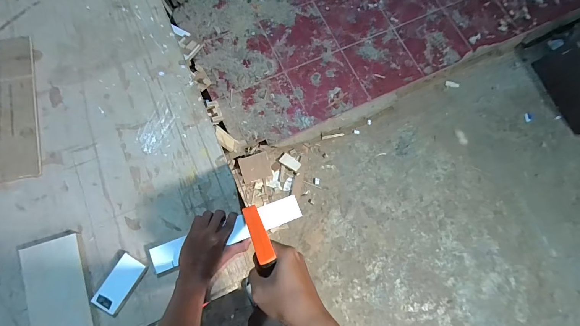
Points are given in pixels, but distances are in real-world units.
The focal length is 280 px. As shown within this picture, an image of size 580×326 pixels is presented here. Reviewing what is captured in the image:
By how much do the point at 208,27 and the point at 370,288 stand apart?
1.390 metres

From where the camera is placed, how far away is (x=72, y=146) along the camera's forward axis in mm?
570

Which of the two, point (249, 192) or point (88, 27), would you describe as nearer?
point (88, 27)

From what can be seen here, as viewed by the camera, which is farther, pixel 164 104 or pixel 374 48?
pixel 374 48

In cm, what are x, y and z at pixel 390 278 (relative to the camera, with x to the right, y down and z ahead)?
(43.6, 50.3, 121.1)

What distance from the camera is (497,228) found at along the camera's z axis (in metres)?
1.292

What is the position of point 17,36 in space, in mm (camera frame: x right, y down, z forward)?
(-598, -278, 611)

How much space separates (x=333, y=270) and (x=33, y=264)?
3.297 feet

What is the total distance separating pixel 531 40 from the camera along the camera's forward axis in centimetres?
141.9

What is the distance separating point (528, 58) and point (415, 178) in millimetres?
873

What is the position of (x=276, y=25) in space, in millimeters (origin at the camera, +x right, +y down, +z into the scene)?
(-65, -657, 1325)

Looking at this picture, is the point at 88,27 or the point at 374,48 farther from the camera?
the point at 374,48

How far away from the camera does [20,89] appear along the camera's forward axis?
581 mm

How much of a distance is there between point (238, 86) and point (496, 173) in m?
1.279

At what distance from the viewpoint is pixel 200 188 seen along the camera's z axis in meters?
0.580

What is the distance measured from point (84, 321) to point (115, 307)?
0.051m

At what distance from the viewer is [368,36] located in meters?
1.326

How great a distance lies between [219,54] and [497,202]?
4.853 ft

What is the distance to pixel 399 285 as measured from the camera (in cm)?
120.4

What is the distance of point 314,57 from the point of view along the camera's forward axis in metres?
1.301

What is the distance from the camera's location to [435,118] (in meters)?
1.360
